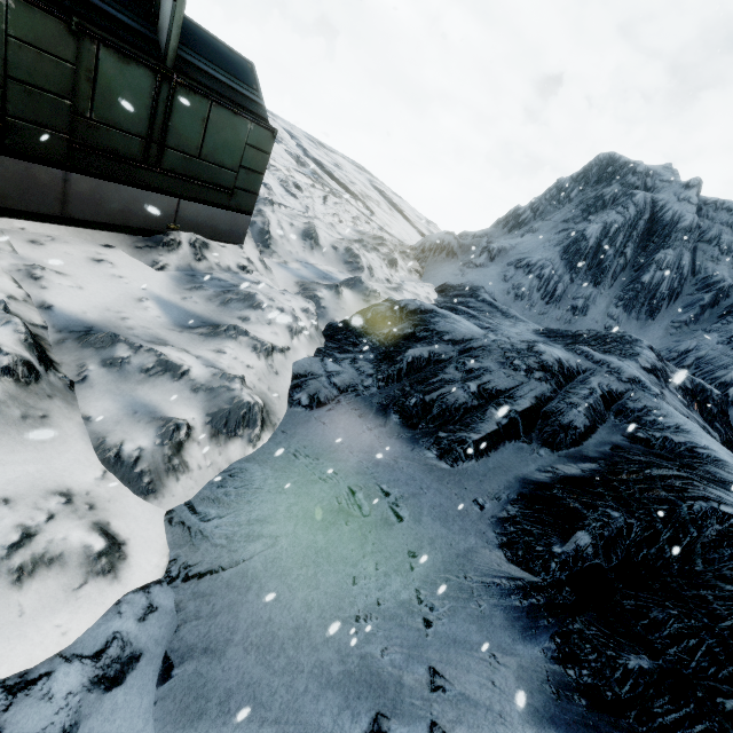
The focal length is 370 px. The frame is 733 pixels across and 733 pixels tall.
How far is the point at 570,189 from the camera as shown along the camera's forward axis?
22312 millimetres

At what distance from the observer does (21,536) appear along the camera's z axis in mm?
2693

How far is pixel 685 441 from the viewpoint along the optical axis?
21.0ft

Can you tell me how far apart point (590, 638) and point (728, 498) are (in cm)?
270

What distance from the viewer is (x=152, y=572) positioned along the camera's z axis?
3.25 m

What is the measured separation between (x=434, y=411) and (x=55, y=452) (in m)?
4.79

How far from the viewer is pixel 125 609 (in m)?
2.95

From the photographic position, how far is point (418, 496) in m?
4.73

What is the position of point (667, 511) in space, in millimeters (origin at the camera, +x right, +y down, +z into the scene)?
(3550, 1711, 4328)

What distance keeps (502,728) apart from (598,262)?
66.9 feet

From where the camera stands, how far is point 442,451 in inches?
215

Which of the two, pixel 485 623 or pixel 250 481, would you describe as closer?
pixel 485 623

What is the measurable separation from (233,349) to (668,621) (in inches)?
227

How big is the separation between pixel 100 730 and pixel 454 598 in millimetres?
2964

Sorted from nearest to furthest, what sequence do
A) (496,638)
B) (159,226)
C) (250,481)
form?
1. (496,638)
2. (250,481)
3. (159,226)

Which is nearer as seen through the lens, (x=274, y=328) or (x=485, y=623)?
(x=485, y=623)

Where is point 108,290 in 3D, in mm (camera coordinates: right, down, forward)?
(-3876, -1143, 5500)

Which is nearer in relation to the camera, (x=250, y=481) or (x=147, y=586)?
(x=147, y=586)

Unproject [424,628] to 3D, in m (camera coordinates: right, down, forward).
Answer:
(0.54, 2.45, 3.43)

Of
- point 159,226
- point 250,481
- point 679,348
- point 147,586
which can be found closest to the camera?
point 147,586

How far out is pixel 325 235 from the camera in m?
13.5

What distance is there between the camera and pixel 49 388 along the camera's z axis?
12.1 ft

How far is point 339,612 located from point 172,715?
1.39 meters
